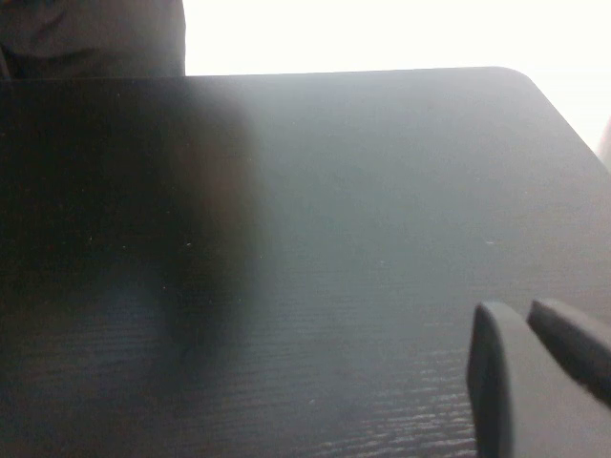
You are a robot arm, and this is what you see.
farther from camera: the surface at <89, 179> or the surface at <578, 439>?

It would be the surface at <89, 179>.

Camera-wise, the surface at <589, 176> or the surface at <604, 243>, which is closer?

Closer: the surface at <604, 243>

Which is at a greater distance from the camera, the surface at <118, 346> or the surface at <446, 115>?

Probably the surface at <446, 115>.

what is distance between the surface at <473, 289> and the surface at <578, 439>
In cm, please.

About 30 centimeters apart.

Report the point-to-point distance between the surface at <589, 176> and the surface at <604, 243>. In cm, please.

roughly 8 centimeters

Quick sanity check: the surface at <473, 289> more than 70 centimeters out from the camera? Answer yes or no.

No

